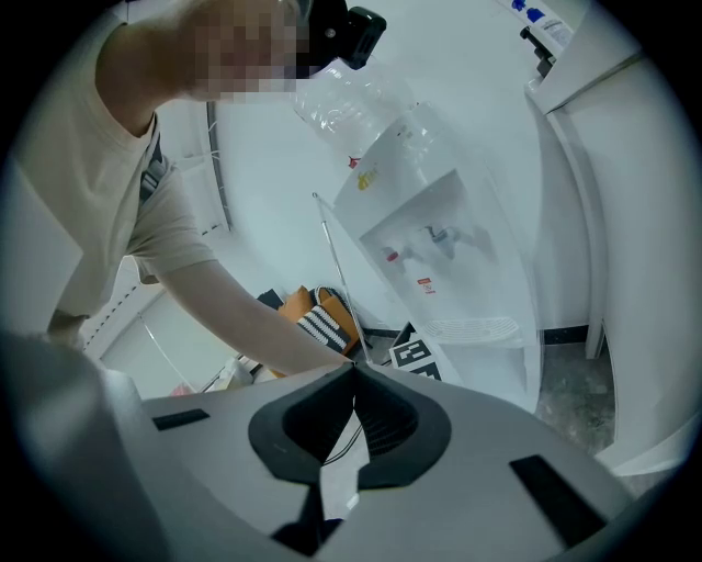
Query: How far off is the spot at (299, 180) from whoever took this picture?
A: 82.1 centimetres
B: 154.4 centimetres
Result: A
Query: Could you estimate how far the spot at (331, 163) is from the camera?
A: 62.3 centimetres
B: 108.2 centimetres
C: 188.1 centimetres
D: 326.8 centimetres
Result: A
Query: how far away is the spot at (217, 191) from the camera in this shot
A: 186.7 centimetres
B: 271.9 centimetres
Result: A
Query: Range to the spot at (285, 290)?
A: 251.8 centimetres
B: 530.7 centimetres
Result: A
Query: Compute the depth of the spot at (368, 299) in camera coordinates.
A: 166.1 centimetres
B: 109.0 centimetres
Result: B
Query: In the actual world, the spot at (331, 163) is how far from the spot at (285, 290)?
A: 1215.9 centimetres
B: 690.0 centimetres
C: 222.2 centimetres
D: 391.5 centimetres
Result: C
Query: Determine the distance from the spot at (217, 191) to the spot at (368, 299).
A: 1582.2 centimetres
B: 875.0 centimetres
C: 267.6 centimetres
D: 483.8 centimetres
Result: C
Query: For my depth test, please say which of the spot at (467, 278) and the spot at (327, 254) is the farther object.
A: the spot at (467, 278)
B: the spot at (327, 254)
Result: B
